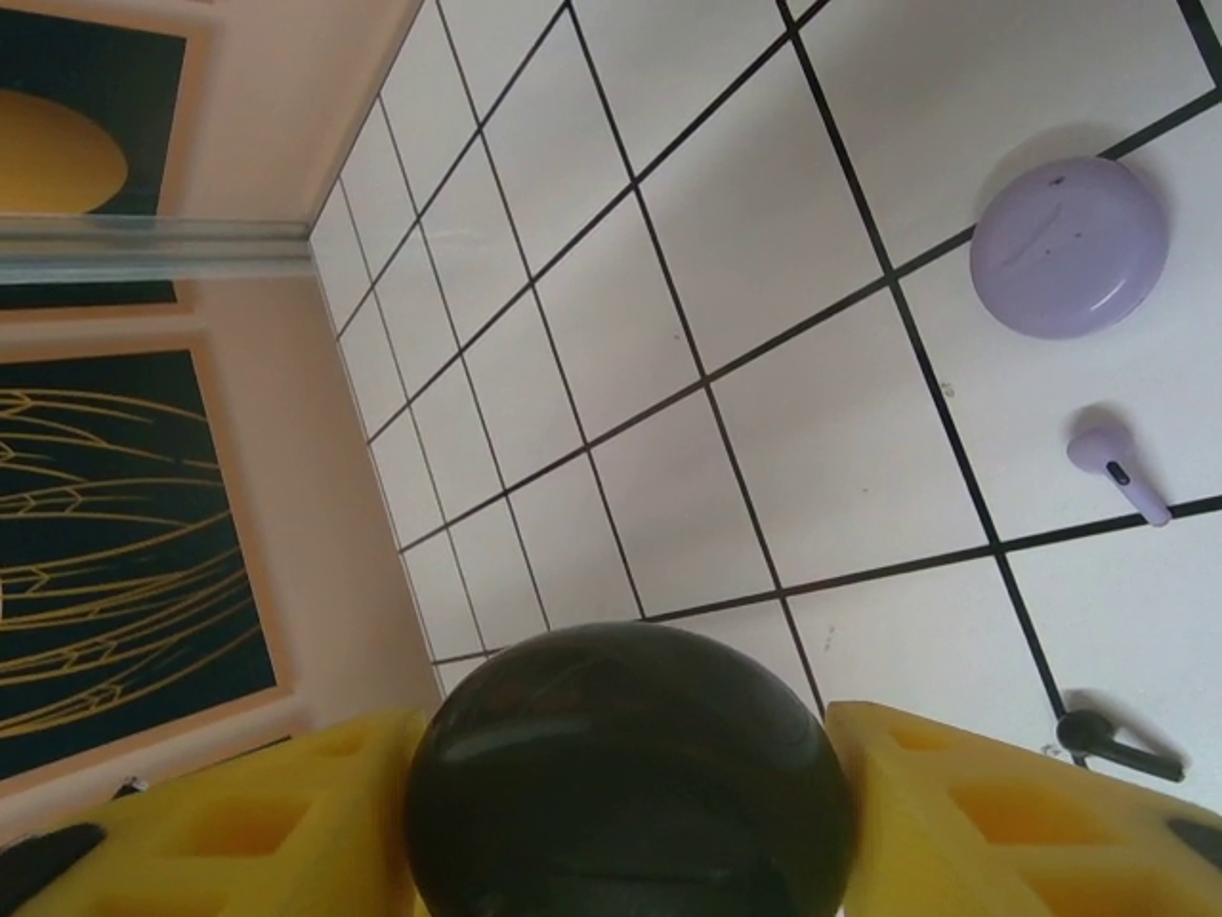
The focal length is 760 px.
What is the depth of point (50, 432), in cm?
59.6
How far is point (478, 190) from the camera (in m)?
0.458
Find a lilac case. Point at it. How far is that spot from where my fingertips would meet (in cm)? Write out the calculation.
Where the fingertips would meet: at (627, 744), depth ≈ 9.3 cm
Lilac case: at (1070, 247), depth ≈ 20.3 cm
Ahead = object depth − fingertip depth = 20.3 − 9.3 = 11.0 cm
Right of the fingertips ≈ 12.3 cm
Down from the fingertips ≈ -9.4 cm
Total distance = √(ahead² + right² + down²) = √(11.0² + 12.3² + (-9.4)²) = 19.0 cm
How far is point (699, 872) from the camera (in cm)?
7.5
